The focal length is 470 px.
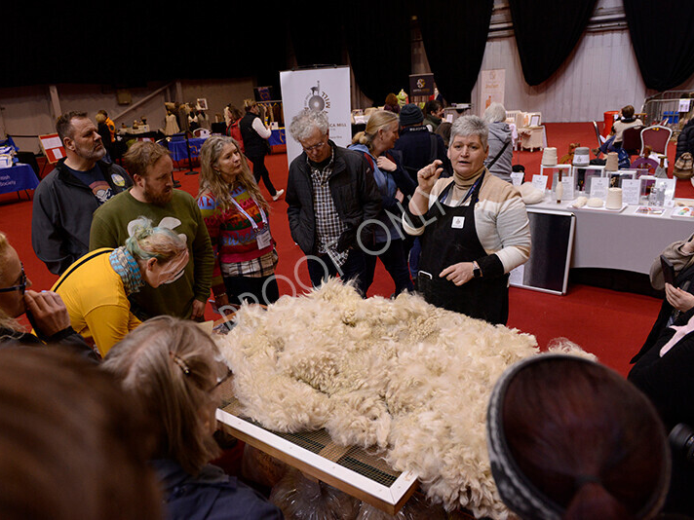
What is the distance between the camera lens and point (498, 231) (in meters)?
2.29

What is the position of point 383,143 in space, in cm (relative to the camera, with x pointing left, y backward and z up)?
(-27, -350, 87)

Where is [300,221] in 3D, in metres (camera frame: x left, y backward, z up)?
(0.31, -3.07, 0.25)

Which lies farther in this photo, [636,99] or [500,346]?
[636,99]

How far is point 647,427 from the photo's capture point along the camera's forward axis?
1.73 feet

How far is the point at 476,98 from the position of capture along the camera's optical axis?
16789mm

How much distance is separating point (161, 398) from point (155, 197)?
167 centimetres

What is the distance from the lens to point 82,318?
1.74 metres

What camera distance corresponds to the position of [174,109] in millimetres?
13544

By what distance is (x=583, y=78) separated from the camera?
15062mm

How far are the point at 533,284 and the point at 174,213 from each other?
11.0ft

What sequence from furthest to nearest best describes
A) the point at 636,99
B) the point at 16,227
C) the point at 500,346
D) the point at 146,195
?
1. the point at 636,99
2. the point at 16,227
3. the point at 146,195
4. the point at 500,346

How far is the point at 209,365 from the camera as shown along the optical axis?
1.00 m

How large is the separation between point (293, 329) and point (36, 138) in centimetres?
1629

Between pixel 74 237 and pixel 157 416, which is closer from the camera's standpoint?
pixel 157 416

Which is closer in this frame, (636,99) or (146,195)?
(146,195)

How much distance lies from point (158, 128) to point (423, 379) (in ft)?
59.7

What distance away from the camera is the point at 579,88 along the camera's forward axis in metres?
15.3

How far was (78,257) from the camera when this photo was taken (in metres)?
2.67

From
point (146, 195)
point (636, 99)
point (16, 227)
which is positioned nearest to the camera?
point (146, 195)

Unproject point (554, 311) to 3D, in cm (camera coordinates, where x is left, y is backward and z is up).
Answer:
(-175, -399, -43)

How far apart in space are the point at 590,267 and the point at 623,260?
269 millimetres

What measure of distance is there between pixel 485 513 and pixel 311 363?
0.65m
